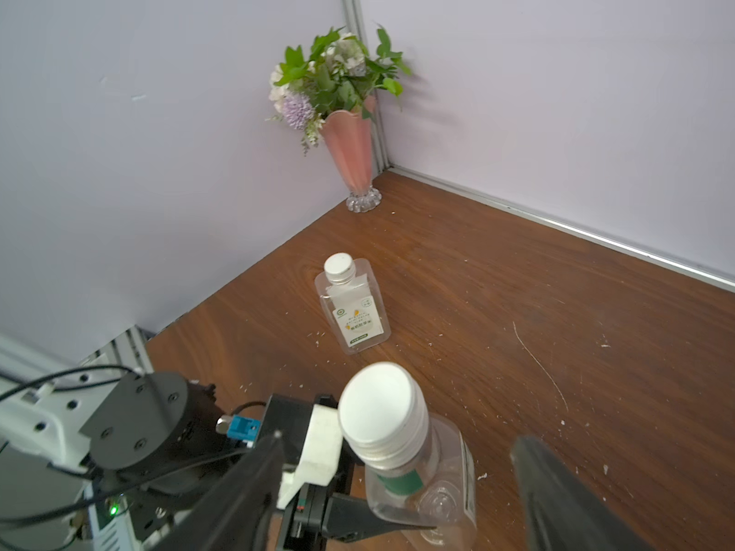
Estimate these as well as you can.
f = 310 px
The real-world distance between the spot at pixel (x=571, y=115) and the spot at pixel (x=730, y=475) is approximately 0.494 m.
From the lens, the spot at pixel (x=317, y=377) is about 0.492 m away.
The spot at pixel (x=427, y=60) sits 0.634 m from the camera.
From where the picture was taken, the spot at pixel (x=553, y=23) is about 0.453 m away.
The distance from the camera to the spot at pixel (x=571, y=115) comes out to 0.499 m.
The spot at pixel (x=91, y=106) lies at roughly 0.495 m from the camera.
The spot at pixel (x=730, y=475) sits 0.306 m from the camera.
